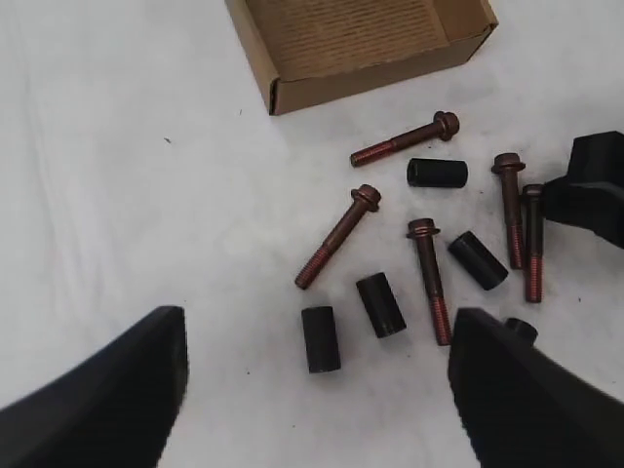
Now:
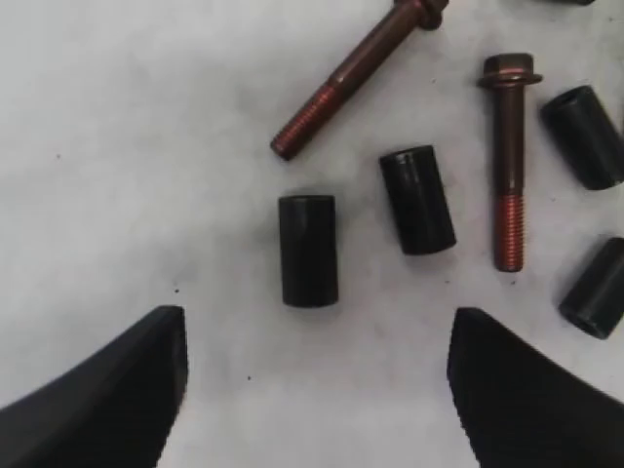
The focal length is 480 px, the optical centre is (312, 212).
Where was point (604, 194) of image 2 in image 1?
[498, 293]
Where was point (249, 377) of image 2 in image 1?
[293, 426]
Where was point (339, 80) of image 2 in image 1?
[328, 243]
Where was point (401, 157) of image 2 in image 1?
[366, 281]
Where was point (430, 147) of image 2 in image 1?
[382, 273]
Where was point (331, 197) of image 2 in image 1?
[331, 307]
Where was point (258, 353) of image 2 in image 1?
[297, 408]
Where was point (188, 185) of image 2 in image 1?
[251, 309]
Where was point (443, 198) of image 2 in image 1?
[394, 302]
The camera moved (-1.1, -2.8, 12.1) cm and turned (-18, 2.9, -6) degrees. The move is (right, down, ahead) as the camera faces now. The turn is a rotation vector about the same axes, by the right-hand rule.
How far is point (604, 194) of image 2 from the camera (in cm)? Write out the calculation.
Same point in image 1: (498, 293)
Lens distortion: small
Corrected for the turn = (498, 293) rotated by (18, -2.9, 6) degrees = (468, 158)
Disparity in x = 468 - 604 = -136 px
Pixels from centre = 468 - 312 = 156 px
Depth = (focal length * move right - pixels from centre * move ahead) / disparity = (480 * (-1.1) - 156 * 12.1) / (-136) = (-528 - 1887.6) / (-136) = -2415.6 / (-136) = 17.8 cm
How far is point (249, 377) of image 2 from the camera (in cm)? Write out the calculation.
Same point in image 1: (293, 426)
Lens distortion: small
Corrected for the turn = (293, 426) rotated by (18, -2.9, 6) degrees = (258, 259)
Disparity in y = 259 - 377 = -118 px
Pixels from centre = 259 - 212 = 47 px
Depth = (focal length * move down - pixels from centre * move ahead) / disparity = (480 * (-2.8) - 47 * 12.1) / (-118) = (-1344 - 568.7) / (-118) = -1912.7 / (-118) = 16.2 cm
